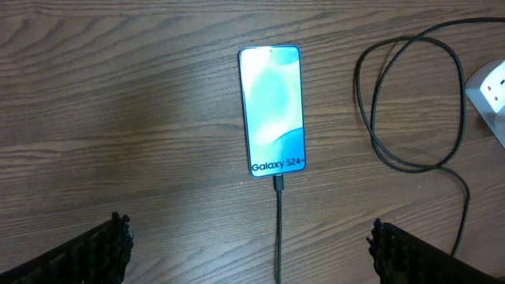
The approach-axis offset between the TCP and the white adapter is twelve inches.
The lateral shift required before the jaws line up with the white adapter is thirteen inches to the right.
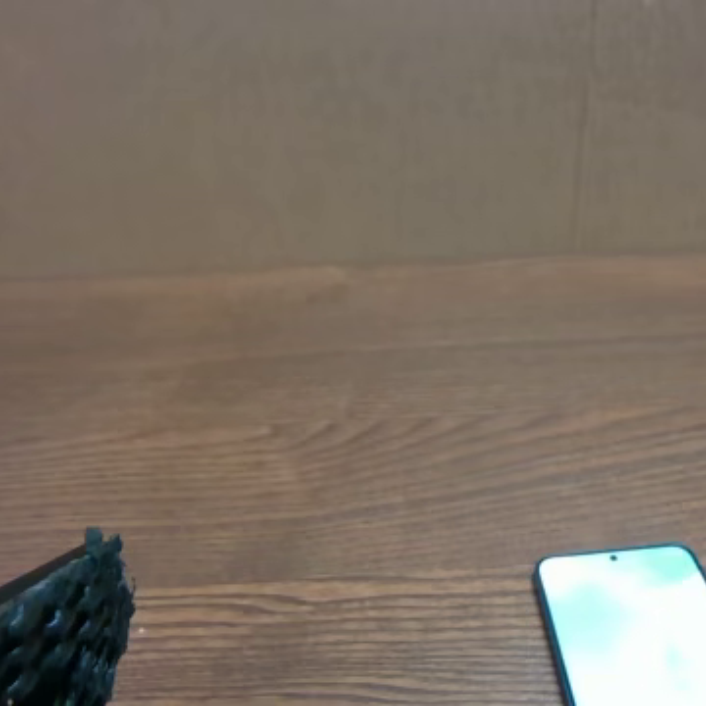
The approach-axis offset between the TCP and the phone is five inches.
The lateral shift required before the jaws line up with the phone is three inches to the right.
